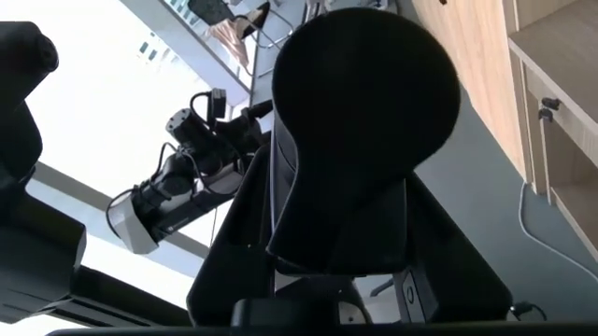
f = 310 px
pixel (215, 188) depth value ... 57cm
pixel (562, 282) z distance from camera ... 90cm
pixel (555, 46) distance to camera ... 58cm
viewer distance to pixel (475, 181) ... 123cm
